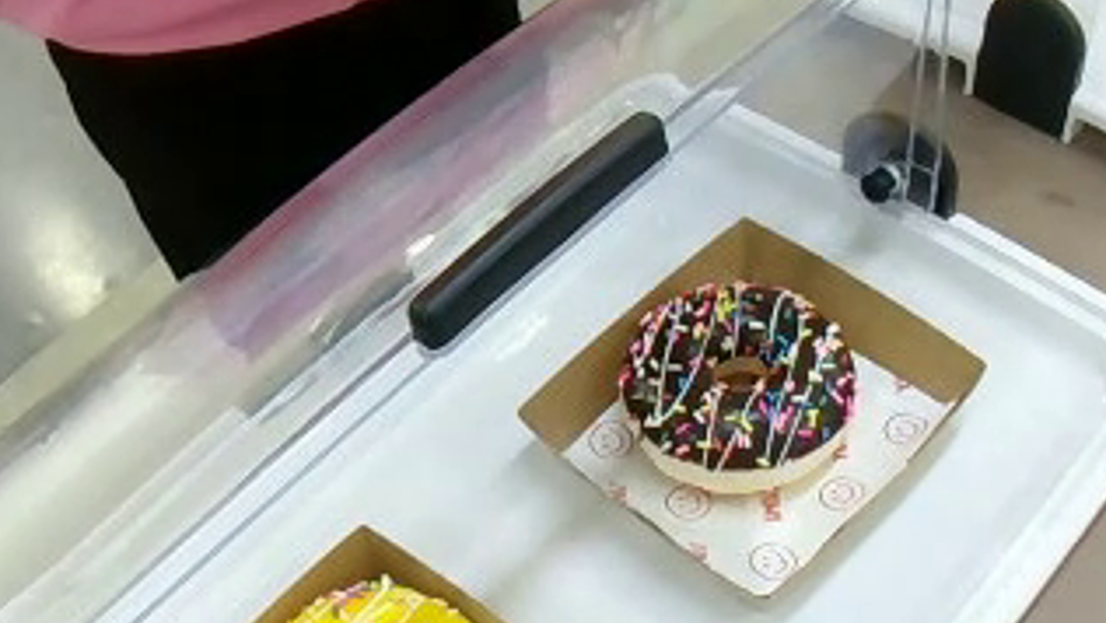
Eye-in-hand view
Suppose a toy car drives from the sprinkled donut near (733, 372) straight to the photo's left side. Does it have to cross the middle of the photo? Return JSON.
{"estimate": "yes"}

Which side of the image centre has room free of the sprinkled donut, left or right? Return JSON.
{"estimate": "left"}

